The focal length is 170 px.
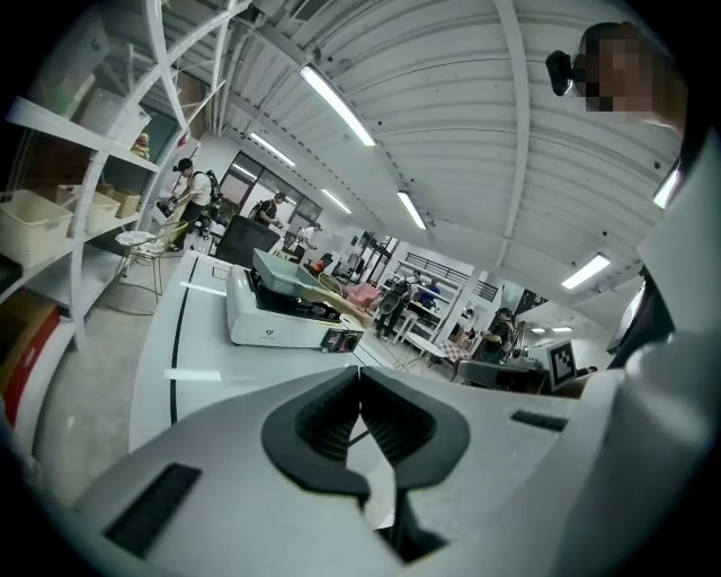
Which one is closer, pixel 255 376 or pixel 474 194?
pixel 255 376

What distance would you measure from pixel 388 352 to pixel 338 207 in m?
4.156

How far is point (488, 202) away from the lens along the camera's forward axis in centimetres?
214.2

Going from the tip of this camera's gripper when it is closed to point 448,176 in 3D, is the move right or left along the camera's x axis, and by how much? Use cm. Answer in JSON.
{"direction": "right", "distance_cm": 135.0}

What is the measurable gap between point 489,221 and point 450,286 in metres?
1.829

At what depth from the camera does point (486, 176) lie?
1.730m

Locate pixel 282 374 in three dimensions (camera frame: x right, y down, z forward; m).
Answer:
(-0.142, 0.165, 0.273)

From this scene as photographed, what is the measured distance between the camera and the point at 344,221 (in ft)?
15.888

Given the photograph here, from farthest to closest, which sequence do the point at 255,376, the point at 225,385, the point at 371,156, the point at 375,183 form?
the point at 375,183 → the point at 371,156 → the point at 255,376 → the point at 225,385

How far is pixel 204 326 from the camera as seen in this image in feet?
0.824

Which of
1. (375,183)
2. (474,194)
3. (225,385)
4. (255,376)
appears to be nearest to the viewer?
(225,385)

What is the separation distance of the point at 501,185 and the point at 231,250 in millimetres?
3296

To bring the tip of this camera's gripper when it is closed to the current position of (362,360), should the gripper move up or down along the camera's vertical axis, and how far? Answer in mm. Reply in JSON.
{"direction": "down", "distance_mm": 171}

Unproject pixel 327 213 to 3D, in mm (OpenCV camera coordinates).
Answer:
(-979, -2135, 4819)

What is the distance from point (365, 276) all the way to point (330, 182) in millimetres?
2784

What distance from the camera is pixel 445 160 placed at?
1.907 metres

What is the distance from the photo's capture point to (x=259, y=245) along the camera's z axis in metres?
1.503

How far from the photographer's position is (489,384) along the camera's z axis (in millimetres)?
180

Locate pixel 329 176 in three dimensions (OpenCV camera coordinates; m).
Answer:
(-0.791, -2.822, 3.945)

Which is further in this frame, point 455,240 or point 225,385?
point 455,240

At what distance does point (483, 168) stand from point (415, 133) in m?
0.999

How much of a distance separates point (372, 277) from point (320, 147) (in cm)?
344.8

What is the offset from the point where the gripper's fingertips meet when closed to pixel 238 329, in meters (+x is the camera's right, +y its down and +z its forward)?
(-0.219, 0.025, 0.143)

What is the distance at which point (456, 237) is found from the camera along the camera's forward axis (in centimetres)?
355.5

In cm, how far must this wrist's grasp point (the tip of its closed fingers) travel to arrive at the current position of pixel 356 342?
38.5

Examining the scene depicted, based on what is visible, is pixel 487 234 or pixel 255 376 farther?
pixel 487 234

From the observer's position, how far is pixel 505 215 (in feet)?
7.029
